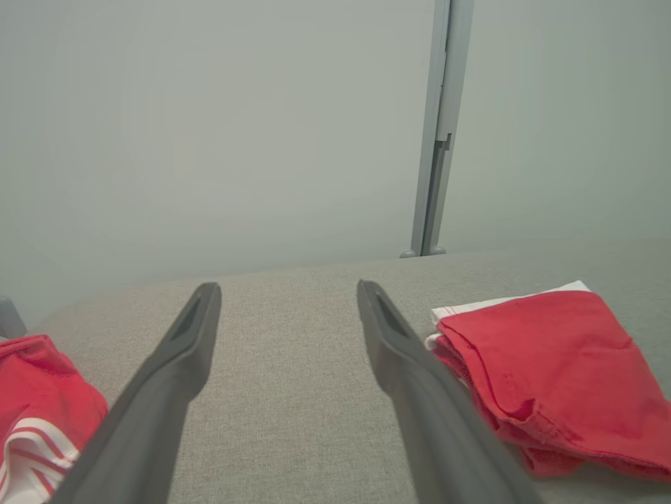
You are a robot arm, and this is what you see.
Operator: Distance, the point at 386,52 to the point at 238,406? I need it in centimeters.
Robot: Looks like 65.9 cm.
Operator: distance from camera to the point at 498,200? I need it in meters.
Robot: 0.852 m from the camera.
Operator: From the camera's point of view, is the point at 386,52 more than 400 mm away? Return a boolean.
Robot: True
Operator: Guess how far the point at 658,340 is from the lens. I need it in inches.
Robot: The depth is 13.7 in.
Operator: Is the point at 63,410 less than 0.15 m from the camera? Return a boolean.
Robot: False
